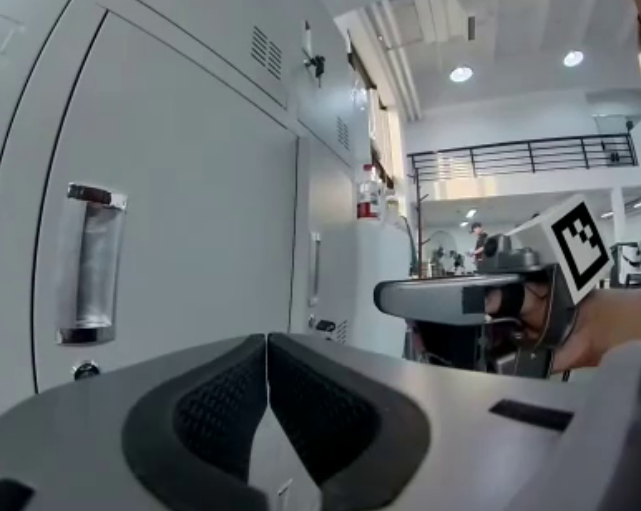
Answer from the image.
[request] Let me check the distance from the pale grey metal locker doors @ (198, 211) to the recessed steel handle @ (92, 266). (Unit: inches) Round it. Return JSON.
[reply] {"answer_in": 4}
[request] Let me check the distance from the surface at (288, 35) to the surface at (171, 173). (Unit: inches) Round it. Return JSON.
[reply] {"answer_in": 14}
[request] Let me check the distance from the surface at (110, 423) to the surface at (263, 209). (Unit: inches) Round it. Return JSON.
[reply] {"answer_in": 11}
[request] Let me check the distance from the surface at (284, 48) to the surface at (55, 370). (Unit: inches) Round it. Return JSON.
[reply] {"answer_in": 19}
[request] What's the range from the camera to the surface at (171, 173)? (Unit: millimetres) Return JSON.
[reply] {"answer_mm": 176}
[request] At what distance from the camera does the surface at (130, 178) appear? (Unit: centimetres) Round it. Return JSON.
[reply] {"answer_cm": 14}
